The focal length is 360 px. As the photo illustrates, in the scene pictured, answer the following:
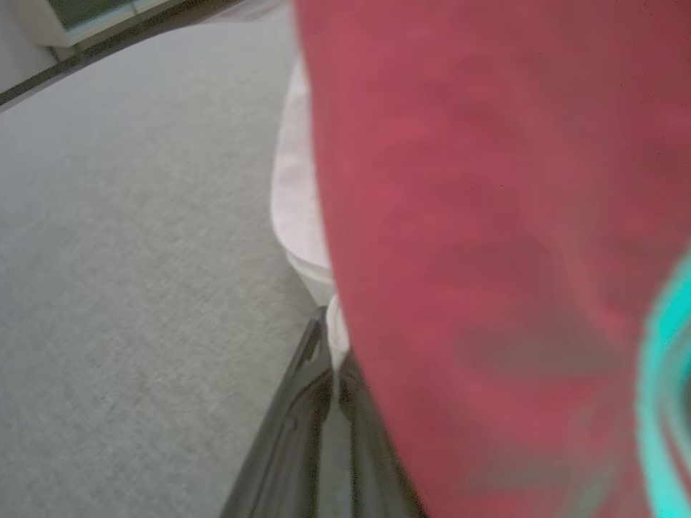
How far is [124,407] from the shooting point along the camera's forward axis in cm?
10.9

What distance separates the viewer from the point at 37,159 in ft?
0.808

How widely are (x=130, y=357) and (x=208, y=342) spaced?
1.20 inches

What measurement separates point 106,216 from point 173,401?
4.73 inches

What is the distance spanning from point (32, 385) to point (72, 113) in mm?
260

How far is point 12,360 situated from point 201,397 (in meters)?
0.093

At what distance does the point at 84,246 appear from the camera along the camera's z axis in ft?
0.547

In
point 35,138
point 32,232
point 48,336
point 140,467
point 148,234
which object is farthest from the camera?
point 35,138

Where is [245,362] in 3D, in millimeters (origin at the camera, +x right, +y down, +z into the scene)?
(-32, 33, 111)

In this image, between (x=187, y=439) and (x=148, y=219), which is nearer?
(x=187, y=439)

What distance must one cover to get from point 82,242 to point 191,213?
0.193ft

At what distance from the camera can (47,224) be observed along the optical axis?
187mm

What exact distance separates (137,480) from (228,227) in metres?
0.099

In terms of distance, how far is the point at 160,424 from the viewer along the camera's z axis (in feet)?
0.340

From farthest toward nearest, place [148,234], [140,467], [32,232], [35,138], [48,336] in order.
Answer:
1. [35,138]
2. [32,232]
3. [148,234]
4. [48,336]
5. [140,467]

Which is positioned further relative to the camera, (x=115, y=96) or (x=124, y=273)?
(x=115, y=96)

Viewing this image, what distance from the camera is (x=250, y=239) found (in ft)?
0.479

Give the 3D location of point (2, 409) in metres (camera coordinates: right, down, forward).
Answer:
(-0.128, 0.056, 0.120)

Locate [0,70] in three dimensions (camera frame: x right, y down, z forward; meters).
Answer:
(-1.542, -0.852, 1.524)

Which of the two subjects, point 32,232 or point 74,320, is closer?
point 74,320

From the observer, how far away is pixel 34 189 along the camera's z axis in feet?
0.712

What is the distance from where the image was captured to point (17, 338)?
0.455ft

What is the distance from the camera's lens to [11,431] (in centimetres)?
11.3
